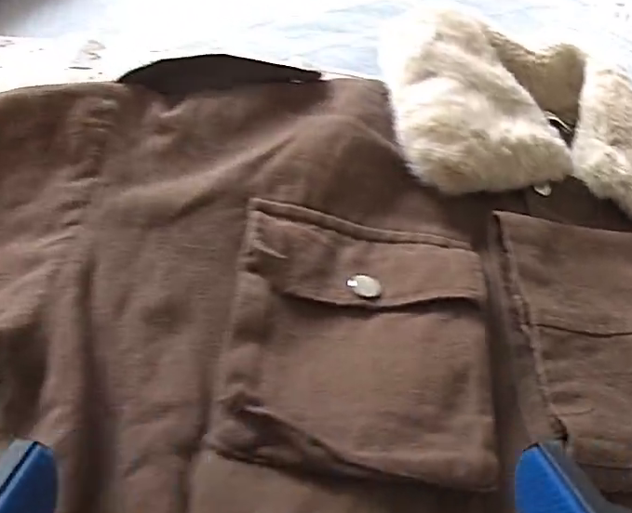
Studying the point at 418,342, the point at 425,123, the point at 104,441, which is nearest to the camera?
the point at 104,441

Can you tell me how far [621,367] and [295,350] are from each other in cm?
18.3

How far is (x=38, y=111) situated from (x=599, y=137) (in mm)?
363

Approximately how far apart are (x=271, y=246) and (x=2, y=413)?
5.82 inches

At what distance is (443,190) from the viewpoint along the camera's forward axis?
0.325m

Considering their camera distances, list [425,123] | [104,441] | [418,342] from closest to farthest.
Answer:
1. [104,441]
2. [418,342]
3. [425,123]

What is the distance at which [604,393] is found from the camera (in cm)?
26.7

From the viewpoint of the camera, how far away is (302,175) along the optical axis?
314 mm

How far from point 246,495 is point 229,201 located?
0.508 ft

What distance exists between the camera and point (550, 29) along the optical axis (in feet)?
1.963

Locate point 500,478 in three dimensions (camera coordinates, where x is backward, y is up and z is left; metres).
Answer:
(-0.224, -0.094, -0.081)

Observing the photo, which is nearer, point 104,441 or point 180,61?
point 104,441

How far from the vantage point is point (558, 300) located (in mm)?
298

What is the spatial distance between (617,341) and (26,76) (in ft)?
1.439

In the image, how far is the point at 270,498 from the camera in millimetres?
196

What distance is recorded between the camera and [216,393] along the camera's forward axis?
22.5 centimetres

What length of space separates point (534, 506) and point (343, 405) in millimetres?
133

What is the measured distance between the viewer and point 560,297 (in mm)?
300

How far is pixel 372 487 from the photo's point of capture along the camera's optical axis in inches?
8.12

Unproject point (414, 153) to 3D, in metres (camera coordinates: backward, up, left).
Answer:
(-0.330, 0.061, -0.058)

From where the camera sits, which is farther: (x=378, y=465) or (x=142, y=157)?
(x=142, y=157)

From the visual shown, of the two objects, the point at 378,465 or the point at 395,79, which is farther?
the point at 395,79

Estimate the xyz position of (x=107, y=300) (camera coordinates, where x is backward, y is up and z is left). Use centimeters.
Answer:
(-23.5, -1.8, 9.0)
